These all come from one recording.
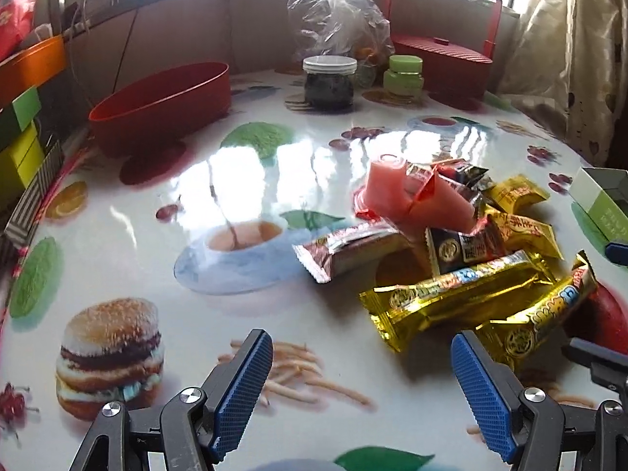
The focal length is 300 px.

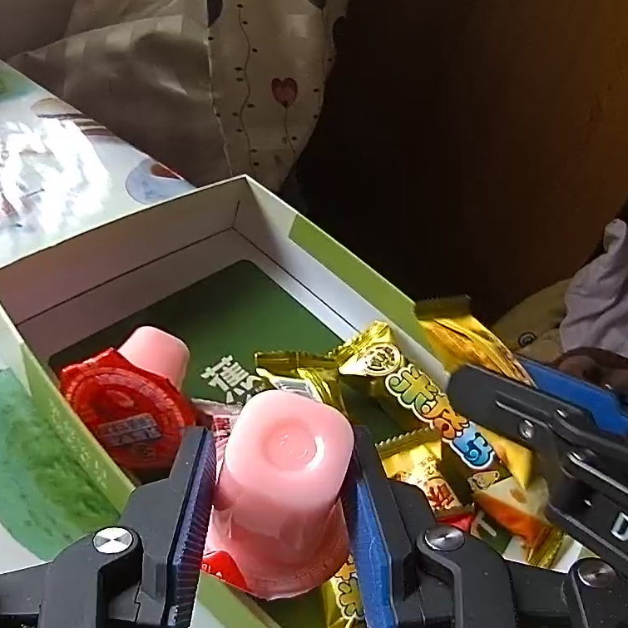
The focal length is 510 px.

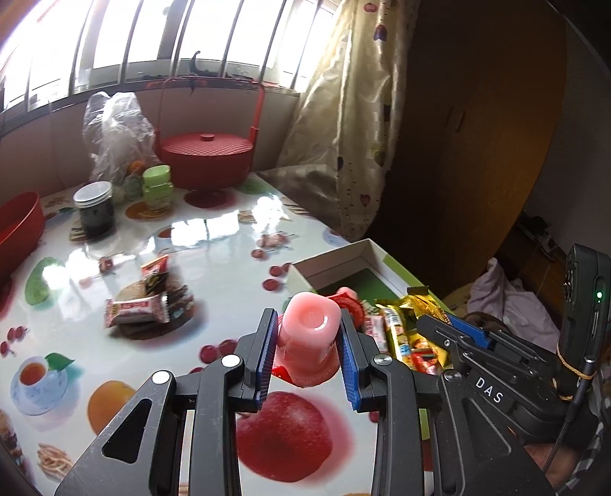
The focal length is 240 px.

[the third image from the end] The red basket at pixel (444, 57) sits 40 centimetres from the camera.
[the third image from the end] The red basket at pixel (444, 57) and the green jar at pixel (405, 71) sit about 10 centimetres from each other.
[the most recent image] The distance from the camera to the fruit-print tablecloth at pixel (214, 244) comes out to 31 centimetres.
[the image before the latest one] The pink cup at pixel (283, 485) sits 9 centimetres from the camera.
